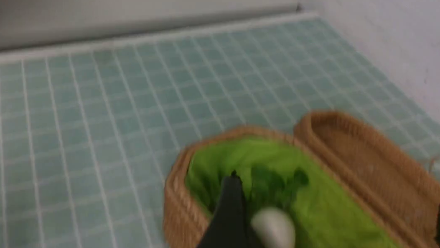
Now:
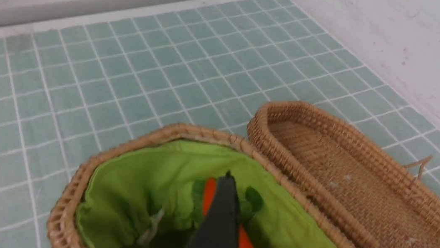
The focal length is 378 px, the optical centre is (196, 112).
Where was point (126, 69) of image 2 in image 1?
[190, 80]
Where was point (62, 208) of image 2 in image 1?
[174, 175]
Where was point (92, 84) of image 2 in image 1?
[164, 92]
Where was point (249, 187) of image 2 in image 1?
[297, 170]
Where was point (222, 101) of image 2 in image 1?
[269, 107]
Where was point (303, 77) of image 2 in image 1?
[337, 90]
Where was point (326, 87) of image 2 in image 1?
[357, 98]
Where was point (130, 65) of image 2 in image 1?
[193, 77]
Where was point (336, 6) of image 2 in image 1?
[368, 30]
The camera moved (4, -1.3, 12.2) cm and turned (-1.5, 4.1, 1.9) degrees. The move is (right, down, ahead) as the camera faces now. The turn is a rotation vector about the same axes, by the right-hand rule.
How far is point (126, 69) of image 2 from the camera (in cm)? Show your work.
Match in image 1: (190, 80)
Lens distortion: small
With the camera's turn undone = (190, 80) rotated by (1.5, -4.1, -1.9) degrees = (162, 71)
Shift in x = 162 - 126 = 36 px
Pixels from centre = 162 - 196 = -34 px
Depth = (focal length * move right - pixels from centre * move ahead) / shift = (378 * 4 - (-34) * 12.2) / 36 = (1512 - (-414.8)) / 36 = 1926.8 / 36 = 53.5 cm
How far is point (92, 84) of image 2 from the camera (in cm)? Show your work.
Match in image 1: (164, 92)
Lens distortion: small
With the camera's turn undone = (164, 92) rotated by (1.5, -4.1, -1.9) degrees = (136, 83)
Shift in x = 136 - 92 = 44 px
Pixels from centre = 136 - 196 = -60 px
Depth = (focal length * move right - pixels from centre * move ahead) / shift = (378 * 4 - (-60) * 12.2) / 44 = (1512 - (-732)) / 44 = 2244 / 44 = 51.0 cm
